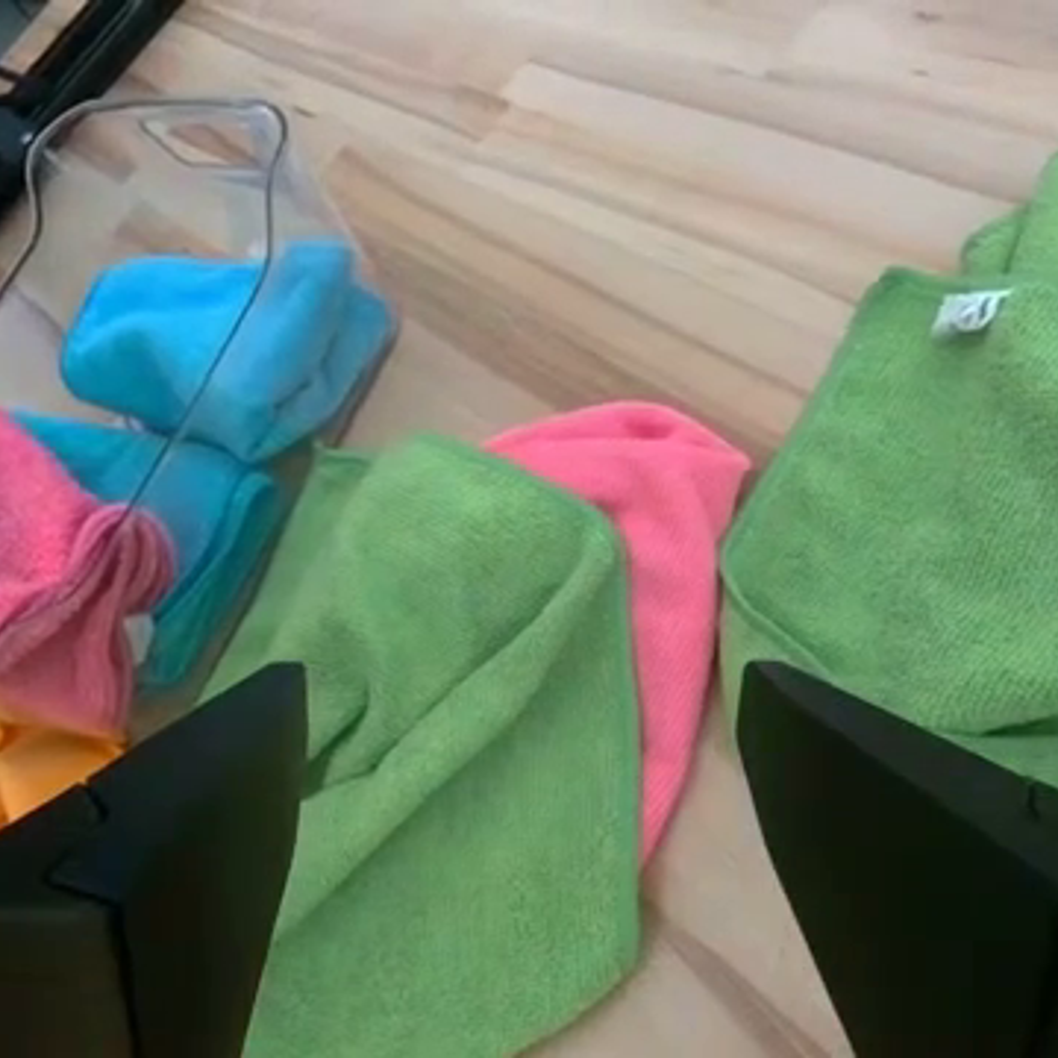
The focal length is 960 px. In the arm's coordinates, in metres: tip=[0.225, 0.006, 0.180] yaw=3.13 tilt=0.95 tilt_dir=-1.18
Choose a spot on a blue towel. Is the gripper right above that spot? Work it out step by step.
Blue towel: pixel (216, 336)
Going straight down, the gripper lands at: (819, 891)
Offset right in the picture ≈ -0.194 m
Offset up in the picture ≈ 0.222 m
Picture right, in the arm's axes = (cos(yaw), sin(yaw)) = (cos(3.13), sin(3.13)) = (-1.000, 0.012)
Picture up, in the arm's axes = (-sin(yaw), cos(yaw)) = (-0.012, -1.000)
Move = offset right × picture right + offset up × picture up = -0.194 × (-1.000, 0.012) + 0.222 × (-0.012, -1.000) = (0.191, -0.224) m
Goal = tip + move = (0.225, 0.006) + (0.191, -0.224) = (0.416, -0.218) m
Length of the move = √(0.191² + (-0.224)²) = 0.294 m
Lined up (within 0.02 m)? 0.294 ≥ 0.02, so no
